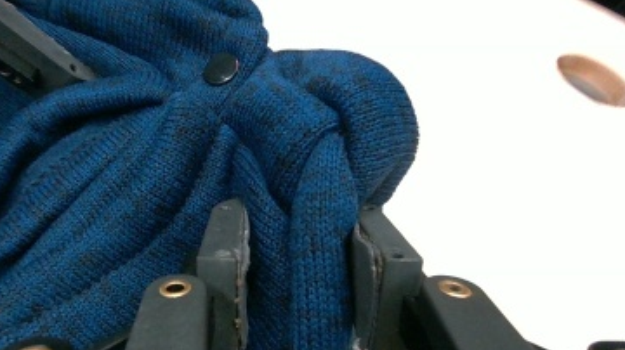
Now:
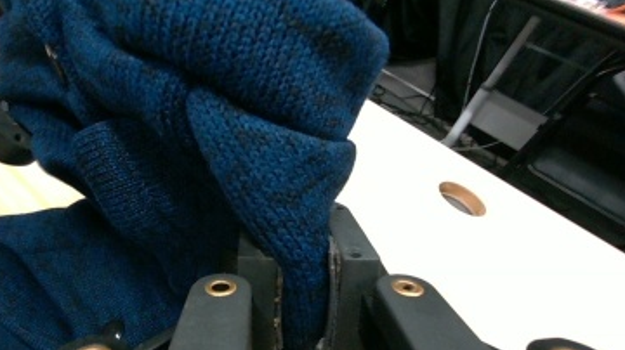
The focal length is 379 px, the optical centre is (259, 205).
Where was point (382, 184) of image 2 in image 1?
[468, 68]
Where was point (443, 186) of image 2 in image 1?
[563, 61]
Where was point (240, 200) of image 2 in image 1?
moved
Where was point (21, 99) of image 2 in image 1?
moved
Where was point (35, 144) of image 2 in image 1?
moved
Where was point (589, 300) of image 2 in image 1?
out of view
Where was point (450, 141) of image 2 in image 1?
out of view
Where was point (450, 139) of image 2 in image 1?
out of view
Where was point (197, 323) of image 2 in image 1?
on the gripper
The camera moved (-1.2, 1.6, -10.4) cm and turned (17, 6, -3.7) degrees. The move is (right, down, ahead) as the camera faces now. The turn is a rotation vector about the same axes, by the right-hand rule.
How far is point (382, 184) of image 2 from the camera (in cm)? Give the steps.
Match in image 1: (468, 68)
Lens distortion: small
Corrected for the turn = (468, 68) rotated by (-17, -6, 3.7) degrees = (414, 200)
Parallax in x = 414 - 382 = 32 px
Pixels from centre = 414 - 259 = 155 px
Depth = (focal length × move right - pixels from centre × move ahead) / parallax = (379 × (-1.2) - 155 × (-10.4)) / 32 = (-454.8 - (-1612)) / 32 = 1157.2 / 32 = 36.2 cm
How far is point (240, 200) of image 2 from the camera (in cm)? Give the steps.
Match in image 1: it moved, so can't triangulate
Depth ≈ 8.3 cm
